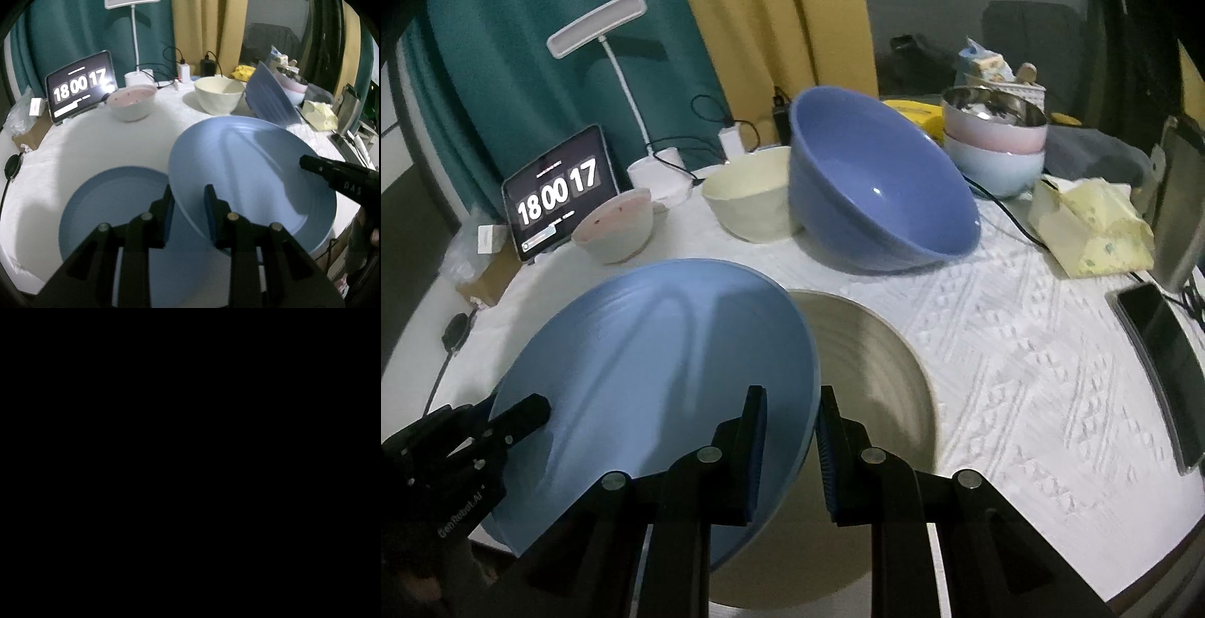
The distance from the camera to the white tablecloth @ (x=94, y=142) is 10in.
The distance from the camera to the clock tablet @ (x=81, y=87) is 13in.
The distance from the camera to point (x=153, y=136) is 11in.
The distance from the camera to the cream bowl @ (x=219, y=97) is 11in.
The distance from the camera to point (x=118, y=81) is 17in.
The distance from the camera to point (x=170, y=66) is 18in.
From the camera, point (x=134, y=118) is more distant than point (x=190, y=207) by 8in.
Point (x=205, y=94) and the white tablecloth @ (x=94, y=142) are 10in apart.
